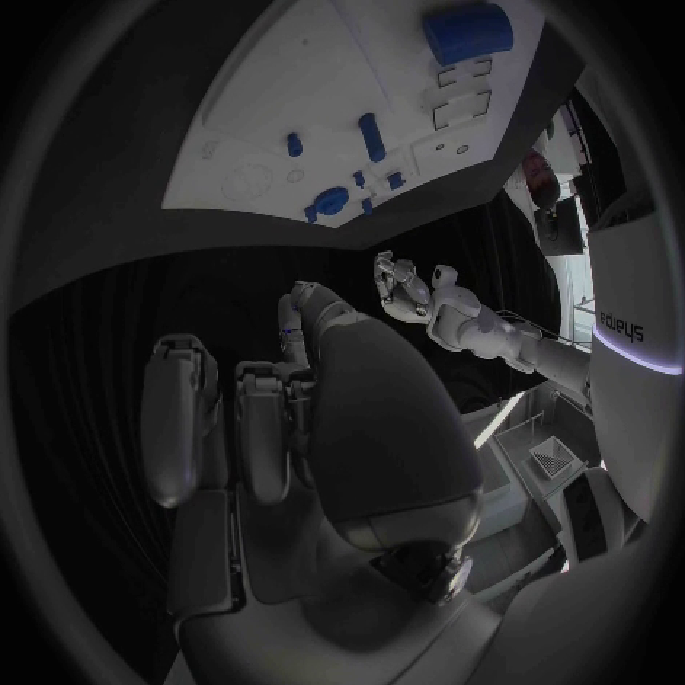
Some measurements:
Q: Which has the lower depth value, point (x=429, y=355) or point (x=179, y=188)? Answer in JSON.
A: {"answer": "point (x=179, y=188)"}
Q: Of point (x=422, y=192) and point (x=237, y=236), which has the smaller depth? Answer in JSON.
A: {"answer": "point (x=237, y=236)"}
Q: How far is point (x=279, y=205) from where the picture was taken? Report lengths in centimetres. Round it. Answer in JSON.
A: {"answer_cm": 27}
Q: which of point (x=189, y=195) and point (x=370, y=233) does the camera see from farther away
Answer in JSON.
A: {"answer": "point (x=370, y=233)"}
